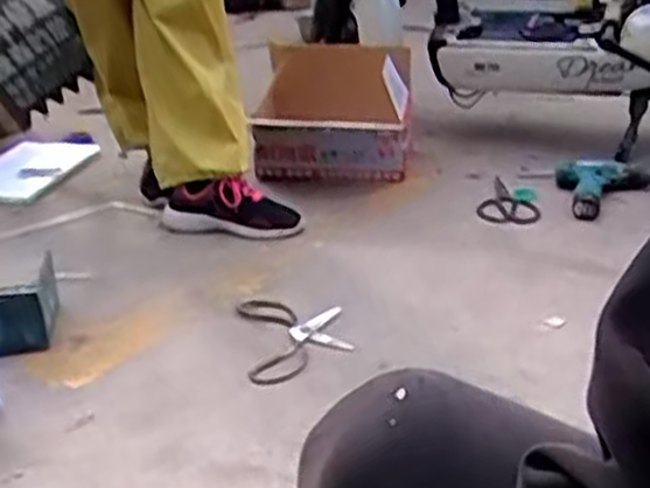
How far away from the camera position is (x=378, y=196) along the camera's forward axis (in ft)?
5.604

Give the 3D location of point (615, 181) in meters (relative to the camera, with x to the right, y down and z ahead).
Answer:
(0.538, -0.116, 1.692)

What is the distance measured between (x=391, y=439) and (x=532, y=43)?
1.576 m

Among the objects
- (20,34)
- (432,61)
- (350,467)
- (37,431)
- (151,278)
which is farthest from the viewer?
(432,61)

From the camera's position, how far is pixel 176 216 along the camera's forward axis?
157.3cm

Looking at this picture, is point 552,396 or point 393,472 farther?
point 552,396

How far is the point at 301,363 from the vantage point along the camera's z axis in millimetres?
1225

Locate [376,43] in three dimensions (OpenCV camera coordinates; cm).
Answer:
(11.4, -44.4, 203.6)

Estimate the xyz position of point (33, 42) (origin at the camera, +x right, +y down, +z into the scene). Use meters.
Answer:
(-0.549, -0.379, 1.735)

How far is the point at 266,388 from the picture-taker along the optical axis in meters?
1.179

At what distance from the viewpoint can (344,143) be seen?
5.832ft

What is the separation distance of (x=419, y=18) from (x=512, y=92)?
289 mm

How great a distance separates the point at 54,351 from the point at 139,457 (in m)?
0.248

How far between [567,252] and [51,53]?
1.035 meters

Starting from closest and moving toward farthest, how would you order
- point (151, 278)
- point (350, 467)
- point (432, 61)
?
1. point (350, 467)
2. point (151, 278)
3. point (432, 61)

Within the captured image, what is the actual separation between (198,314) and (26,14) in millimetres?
766

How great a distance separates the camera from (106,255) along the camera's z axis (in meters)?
1.538

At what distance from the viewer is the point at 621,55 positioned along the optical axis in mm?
1825

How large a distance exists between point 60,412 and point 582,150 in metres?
1.175

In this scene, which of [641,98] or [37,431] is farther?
[641,98]

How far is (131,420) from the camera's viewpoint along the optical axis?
1.149m

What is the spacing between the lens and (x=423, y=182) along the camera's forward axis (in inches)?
69.91
